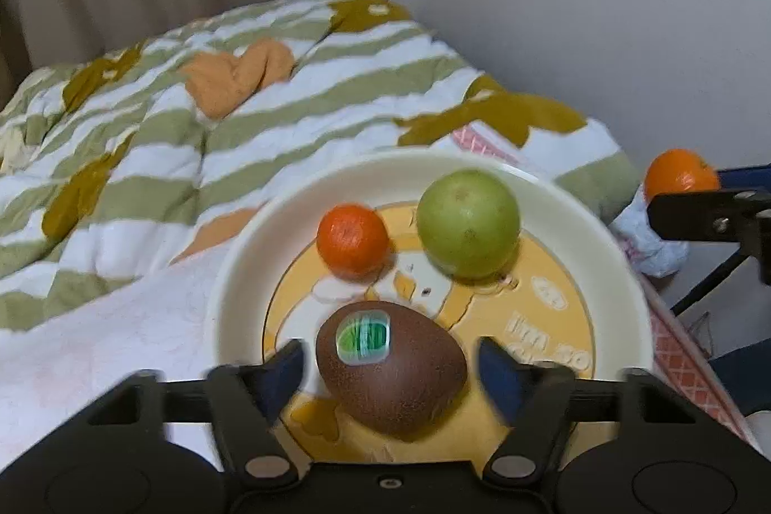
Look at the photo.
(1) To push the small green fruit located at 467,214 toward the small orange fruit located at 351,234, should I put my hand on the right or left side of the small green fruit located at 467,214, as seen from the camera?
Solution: right
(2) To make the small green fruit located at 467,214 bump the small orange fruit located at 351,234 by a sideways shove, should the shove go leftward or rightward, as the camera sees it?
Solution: leftward
